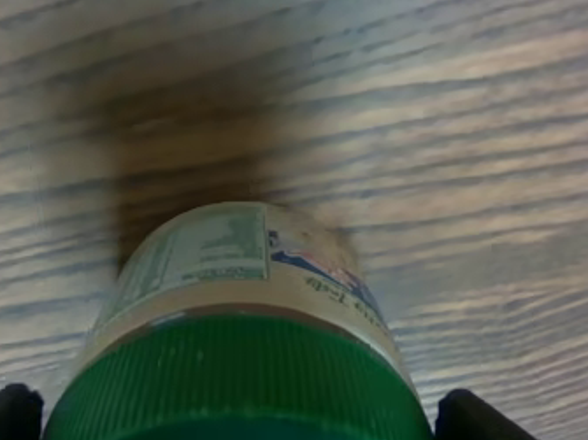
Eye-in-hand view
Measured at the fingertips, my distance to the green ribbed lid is 1 inch.
